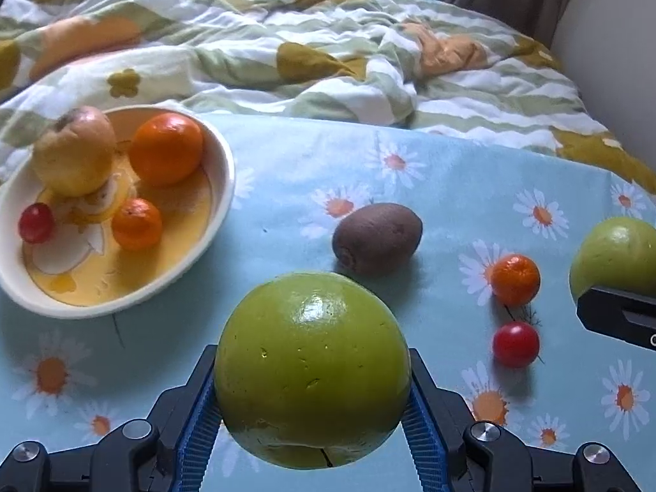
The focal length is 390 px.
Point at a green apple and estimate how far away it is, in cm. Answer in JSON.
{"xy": [313, 361], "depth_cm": 8.0}
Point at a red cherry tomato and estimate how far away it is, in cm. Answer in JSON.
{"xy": [515, 341], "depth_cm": 22.4}
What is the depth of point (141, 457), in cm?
6.8
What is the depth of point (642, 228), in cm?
12.3
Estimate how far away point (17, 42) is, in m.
0.572
